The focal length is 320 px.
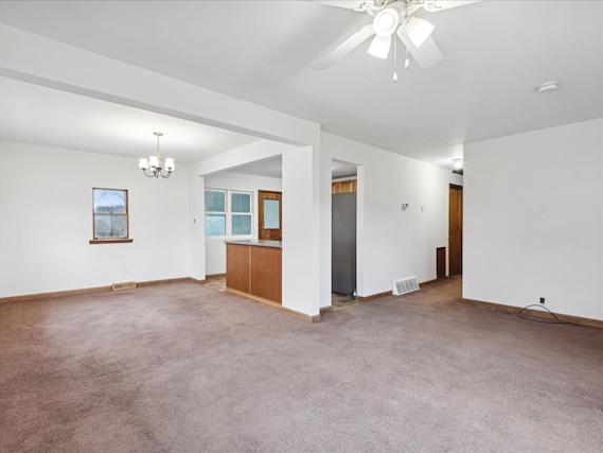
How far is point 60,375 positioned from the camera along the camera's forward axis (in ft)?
8.45

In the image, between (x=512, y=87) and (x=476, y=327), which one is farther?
(x=476, y=327)

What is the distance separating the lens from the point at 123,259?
597 cm

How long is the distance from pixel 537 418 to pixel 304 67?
9.81ft

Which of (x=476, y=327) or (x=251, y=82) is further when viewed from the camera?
(x=476, y=327)

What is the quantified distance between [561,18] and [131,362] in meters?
4.14

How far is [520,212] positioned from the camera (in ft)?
15.3

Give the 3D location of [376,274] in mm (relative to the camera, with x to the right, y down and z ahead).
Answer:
(1266, 810, 5471)

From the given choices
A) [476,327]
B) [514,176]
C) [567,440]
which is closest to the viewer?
[567,440]

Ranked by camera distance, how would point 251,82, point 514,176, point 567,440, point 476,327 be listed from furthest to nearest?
1. point 514,176
2. point 476,327
3. point 251,82
4. point 567,440

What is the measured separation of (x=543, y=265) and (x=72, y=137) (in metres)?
6.92

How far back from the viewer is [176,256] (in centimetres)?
672

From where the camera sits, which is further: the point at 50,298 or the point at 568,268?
the point at 50,298

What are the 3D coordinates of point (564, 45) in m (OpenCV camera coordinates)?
(1.86, -1.29, 2.36)

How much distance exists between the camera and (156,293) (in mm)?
5630

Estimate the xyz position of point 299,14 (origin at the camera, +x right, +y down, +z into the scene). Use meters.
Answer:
(-0.02, -1.29, 1.93)

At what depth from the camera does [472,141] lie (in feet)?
16.6

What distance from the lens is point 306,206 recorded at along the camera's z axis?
4.16m

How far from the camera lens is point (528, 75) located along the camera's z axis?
2834 mm

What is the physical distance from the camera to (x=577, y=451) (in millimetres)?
1856

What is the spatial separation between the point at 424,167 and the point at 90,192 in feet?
21.0

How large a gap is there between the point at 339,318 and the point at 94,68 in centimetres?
373

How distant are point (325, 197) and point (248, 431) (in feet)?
10.4
